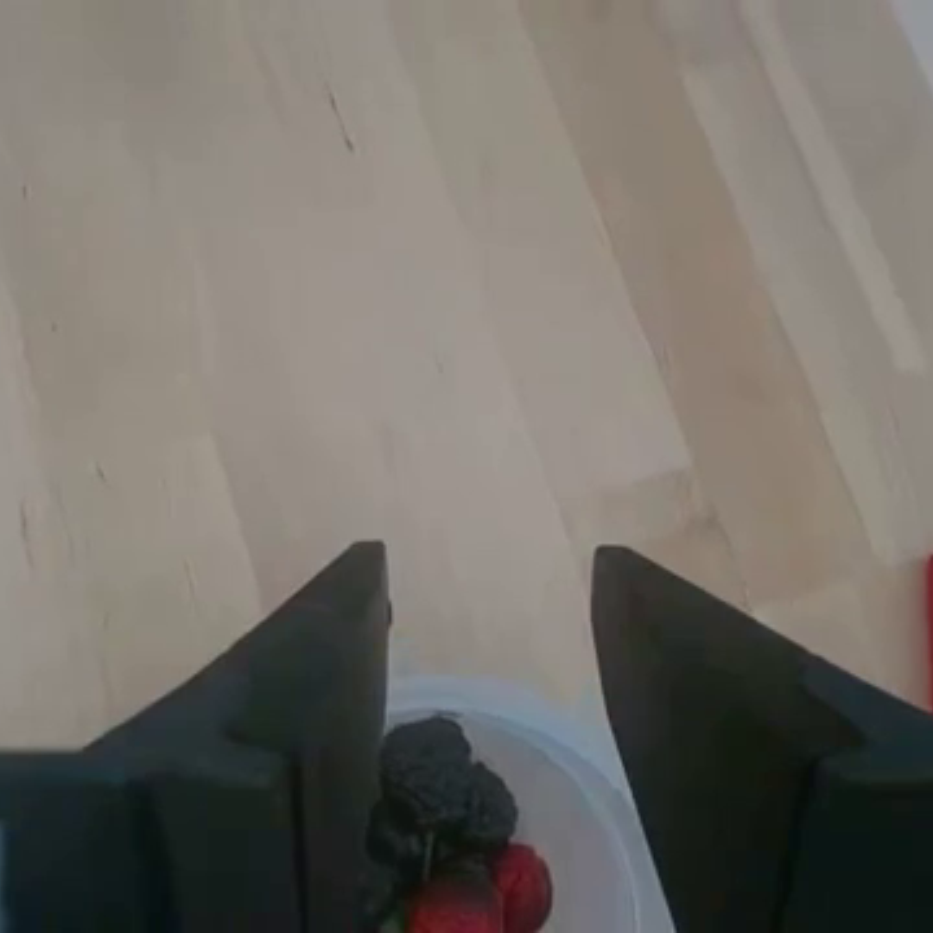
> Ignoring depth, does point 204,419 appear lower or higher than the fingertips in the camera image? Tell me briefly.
In the camera image, point 204,419 appears higher than the fingertips.
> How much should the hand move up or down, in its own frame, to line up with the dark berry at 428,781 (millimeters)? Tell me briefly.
Should be 91 mm down.
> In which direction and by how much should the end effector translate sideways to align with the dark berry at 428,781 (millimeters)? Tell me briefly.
Roughly 8 mm to the left.
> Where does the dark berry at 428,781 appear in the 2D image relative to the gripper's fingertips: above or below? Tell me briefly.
In the 2D image, the dark berry at 428,781 is below the gripper's fingertips.
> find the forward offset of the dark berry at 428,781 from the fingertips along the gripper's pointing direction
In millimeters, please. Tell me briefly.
70 mm or so.
